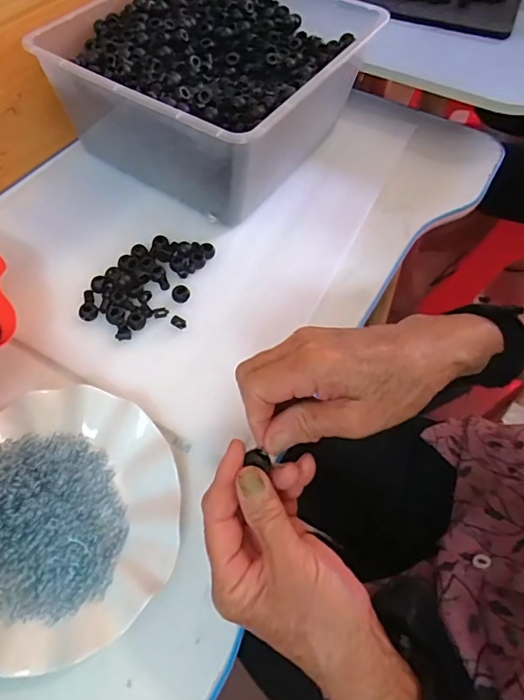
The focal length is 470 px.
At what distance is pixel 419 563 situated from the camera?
0.46 m

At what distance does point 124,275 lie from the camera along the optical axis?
17.37 inches

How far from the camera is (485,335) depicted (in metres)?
0.31

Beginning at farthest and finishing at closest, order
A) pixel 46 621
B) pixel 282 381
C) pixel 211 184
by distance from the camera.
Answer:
pixel 211 184, pixel 46 621, pixel 282 381

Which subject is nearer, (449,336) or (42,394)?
(449,336)

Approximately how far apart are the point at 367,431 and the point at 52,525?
0.23m

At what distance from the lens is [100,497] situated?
36.4cm

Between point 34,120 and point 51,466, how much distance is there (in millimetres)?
414

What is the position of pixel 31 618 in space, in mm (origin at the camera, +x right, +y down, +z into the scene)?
(-154, 174, 319)

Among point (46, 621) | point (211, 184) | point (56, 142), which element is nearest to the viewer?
point (46, 621)

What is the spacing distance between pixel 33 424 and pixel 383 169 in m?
0.50

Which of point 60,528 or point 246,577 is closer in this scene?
point 246,577

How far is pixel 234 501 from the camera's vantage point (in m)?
0.30

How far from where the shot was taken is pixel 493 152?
2.055 ft

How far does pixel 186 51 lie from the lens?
482 mm

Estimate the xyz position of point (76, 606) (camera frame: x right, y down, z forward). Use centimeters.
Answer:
(-12.6, 16.8, 32.5)

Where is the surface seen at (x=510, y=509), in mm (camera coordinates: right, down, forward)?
(194, 122, 422)

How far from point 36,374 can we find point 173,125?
26.3 centimetres

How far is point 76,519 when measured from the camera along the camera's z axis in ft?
1.14

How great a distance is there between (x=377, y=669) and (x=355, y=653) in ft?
0.06

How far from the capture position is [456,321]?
1.040 ft

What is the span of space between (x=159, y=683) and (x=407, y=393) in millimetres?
246

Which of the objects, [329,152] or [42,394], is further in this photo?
[329,152]
